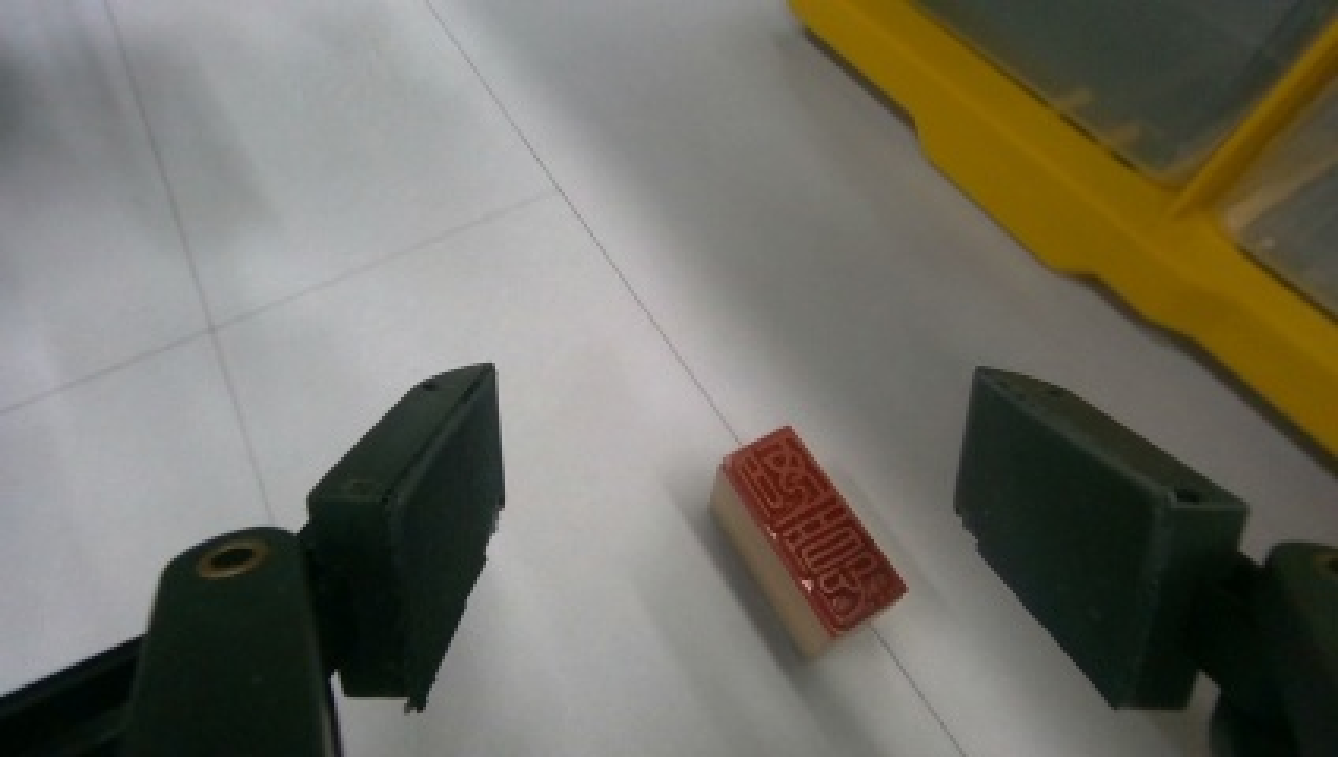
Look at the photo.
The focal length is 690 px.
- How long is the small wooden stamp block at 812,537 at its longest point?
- It's about 34 mm long.
